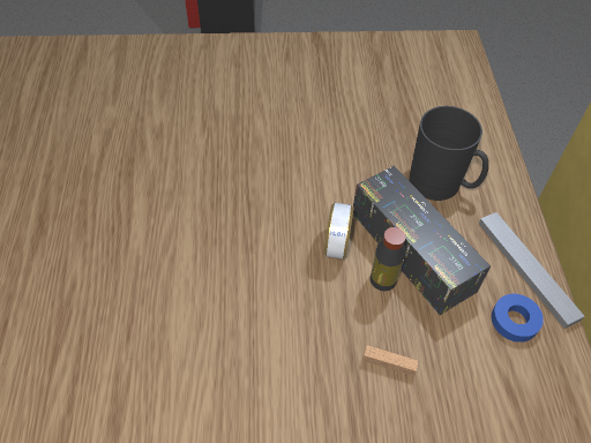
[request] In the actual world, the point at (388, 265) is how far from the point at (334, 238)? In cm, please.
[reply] 9
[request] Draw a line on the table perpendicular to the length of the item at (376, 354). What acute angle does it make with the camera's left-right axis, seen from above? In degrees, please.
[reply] 74
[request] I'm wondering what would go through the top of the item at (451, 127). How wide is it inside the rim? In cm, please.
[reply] 9
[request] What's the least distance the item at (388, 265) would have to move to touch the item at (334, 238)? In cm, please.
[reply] 4
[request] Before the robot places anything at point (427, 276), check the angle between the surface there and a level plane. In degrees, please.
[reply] 90
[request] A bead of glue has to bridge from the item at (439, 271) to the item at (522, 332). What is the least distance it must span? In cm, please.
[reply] 3
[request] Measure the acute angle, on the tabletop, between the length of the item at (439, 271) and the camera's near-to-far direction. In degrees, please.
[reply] 34
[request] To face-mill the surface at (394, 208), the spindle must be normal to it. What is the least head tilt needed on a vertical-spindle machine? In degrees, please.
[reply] 0
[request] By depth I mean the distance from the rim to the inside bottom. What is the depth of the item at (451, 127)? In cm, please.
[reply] 13
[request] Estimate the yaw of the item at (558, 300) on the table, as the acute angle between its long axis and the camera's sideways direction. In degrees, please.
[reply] 64
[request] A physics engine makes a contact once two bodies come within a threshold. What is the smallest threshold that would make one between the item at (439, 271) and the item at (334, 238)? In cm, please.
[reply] 2
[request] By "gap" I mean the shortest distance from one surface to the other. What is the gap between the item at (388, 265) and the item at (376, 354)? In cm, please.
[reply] 10
